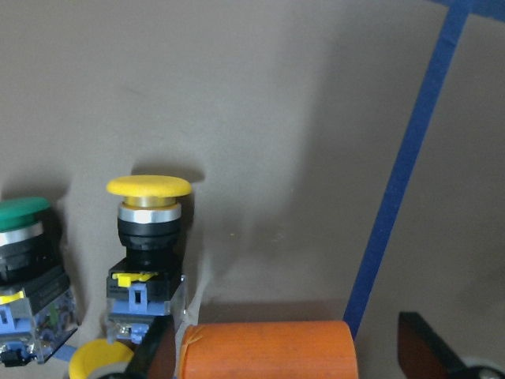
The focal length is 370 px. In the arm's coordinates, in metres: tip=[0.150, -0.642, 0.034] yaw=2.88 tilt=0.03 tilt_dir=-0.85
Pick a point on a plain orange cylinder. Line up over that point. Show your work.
Plain orange cylinder: at (304, 349)
Spot straight below the gripper: (279, 288)
Gap right in the image: about 0.010 m
Gap up in the image: about -0.018 m
Image right, in the arm's axes = (cos(yaw), sin(yaw)) = (cos(2.88), sin(2.88)) = (-0.966, 0.259)
Image up, in the arm's axes = (-sin(yaw), cos(yaw)) = (-0.259, -0.966)
Move = gap right * image right + gap up * image up = 0.010 * (-0.966, 0.259) + (-0.018) * (-0.259, -0.966) = (-0.005, 0.020) m
Target = tip + move = (0.150, -0.642) + (-0.005, 0.020) = (0.145, -0.622) m
Length of the move = sqrt((-0.005)^2 + 0.020^2) = 0.021 m
Lined up to begin with (within 0.02 m)? 0.021 >= 0.02, so no
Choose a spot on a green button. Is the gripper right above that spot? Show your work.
Green button: at (18, 212)
Spot straight below the gripper: (279, 288)
Gap right in the image: about -0.122 m
Gap up in the image: about 0.048 m
Image right, in the arm's axes = (cos(yaw), sin(yaw)) = (cos(2.88), sin(2.88)) = (-0.966, 0.259)
Image up, in the arm's axes = (-sin(yaw), cos(yaw)) = (-0.259, -0.966)
Move = gap right * image right + gap up * image up = -0.122 * (-0.966, 0.259) + 0.048 * (-0.259, -0.966) = (0.105, -0.078) m
Target = tip + move = (0.150, -0.642) + (0.105, -0.078) = (0.255, -0.720) m
Length of the move = sqrt(0.105^2 + (-0.078)^2) = 0.131 m
Lined up (within 0.02 m)? 0.131 >= 0.02, so no
